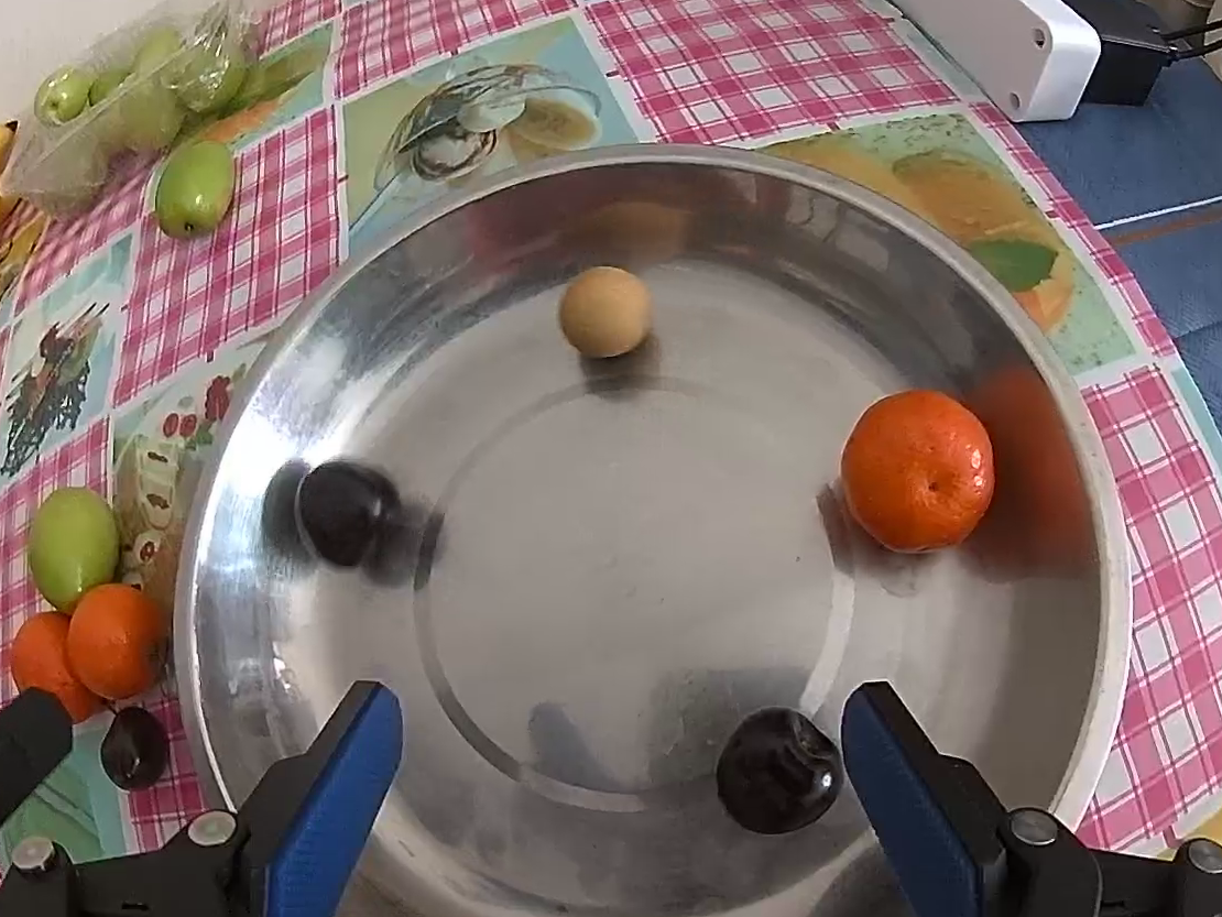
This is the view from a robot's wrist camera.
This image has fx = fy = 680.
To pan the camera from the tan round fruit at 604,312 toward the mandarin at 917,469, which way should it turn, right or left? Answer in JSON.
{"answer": "right"}
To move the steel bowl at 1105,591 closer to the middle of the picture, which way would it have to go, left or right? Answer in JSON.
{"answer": "left"}
